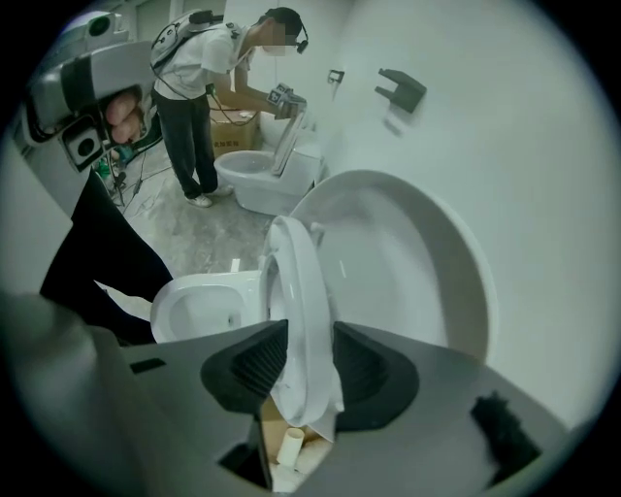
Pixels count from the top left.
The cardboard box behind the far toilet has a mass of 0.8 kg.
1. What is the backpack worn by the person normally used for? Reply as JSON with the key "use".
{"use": "carrying things on the back"}
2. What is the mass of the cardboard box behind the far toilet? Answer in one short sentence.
The cardboard box has a mass of 0.8 kg.
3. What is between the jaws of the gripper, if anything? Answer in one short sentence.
The gripper's jaws are on either side of a white toilet seat or lid.
4. Which is closer to where the photo was taken from, the bowl at (x=199, y=302) or the lid at (x=407, y=261)?
lid
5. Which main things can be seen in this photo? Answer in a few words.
Toilets, a person, a backpack, a cardboard box, gripper jaws
6. From the camera's point of view, is the spot at pixel (x=273, y=124) more than 70 cm away?
Yep
